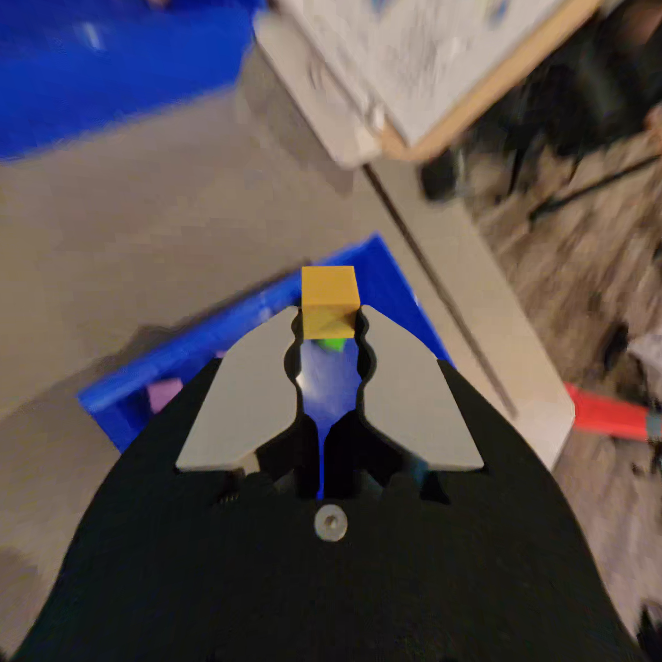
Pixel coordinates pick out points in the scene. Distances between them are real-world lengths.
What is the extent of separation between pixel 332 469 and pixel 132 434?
0.682ft

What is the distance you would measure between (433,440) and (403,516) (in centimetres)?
2.3

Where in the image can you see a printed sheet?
[412,48]

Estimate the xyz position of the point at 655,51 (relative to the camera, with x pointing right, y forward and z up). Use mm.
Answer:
(1347, 1157, 1162)

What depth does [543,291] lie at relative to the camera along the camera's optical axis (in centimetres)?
192.2

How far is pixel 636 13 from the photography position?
1.136m

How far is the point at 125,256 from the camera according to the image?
279 mm

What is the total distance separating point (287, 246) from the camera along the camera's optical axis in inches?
14.11

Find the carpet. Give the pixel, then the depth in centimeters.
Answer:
[576, 284], 213.8 centimeters

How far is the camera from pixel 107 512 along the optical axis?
0.055 metres

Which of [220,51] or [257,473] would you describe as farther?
[220,51]

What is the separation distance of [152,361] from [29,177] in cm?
22.7

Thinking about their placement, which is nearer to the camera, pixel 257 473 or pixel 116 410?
pixel 257 473

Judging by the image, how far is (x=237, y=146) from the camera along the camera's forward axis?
34.9 centimetres

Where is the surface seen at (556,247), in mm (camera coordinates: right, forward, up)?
(1683, 2089, 622)

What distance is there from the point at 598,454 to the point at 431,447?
2.768 meters

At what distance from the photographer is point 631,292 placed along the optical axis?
2577 millimetres

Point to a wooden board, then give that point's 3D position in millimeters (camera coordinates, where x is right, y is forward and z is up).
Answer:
(485, 95), at (159, 286, 241)

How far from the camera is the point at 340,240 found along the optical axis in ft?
1.301

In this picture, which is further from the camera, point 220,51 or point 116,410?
point 220,51

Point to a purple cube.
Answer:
(164, 393)
